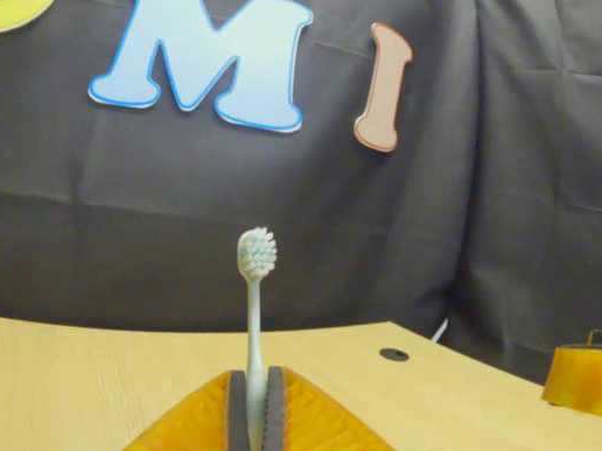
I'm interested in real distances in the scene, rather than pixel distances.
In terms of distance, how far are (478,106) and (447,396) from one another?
942 millimetres

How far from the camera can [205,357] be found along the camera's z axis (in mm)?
554

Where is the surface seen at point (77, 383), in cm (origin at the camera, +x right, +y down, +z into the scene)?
(-27.0, 23.3, 36.8)

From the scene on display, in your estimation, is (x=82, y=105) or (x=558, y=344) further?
(x=558, y=344)

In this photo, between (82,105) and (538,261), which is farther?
(538,261)

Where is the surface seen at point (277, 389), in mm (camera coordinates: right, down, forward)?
(-7, 64, 117)

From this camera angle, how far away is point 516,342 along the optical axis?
0.845m

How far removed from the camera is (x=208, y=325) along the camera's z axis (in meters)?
0.707

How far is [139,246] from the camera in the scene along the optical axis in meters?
0.622

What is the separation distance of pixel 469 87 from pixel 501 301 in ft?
2.327

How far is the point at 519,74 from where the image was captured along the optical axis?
3.055 ft

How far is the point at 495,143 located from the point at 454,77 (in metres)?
0.253

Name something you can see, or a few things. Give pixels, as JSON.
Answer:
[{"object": "pale toothbrush", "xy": [257, 289]}]

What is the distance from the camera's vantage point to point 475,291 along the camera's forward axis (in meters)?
0.970

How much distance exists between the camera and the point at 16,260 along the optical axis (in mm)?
509

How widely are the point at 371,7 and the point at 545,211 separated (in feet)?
2.516

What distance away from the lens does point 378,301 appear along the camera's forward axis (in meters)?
0.918

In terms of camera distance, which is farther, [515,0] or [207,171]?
[515,0]
